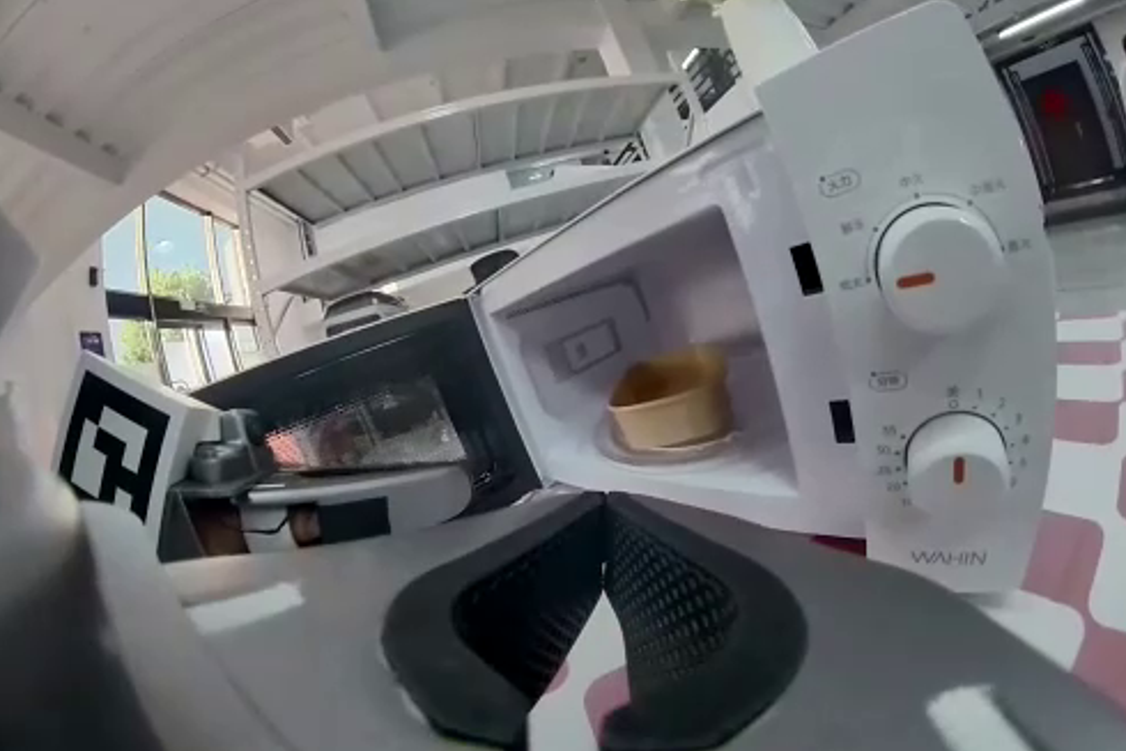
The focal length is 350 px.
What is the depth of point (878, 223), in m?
0.095
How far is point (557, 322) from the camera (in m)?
0.438
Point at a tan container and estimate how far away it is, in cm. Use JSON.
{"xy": [672, 400], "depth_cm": 27.6}
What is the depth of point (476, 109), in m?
1.165
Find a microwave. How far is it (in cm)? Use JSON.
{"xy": [855, 242], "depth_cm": 10.3}
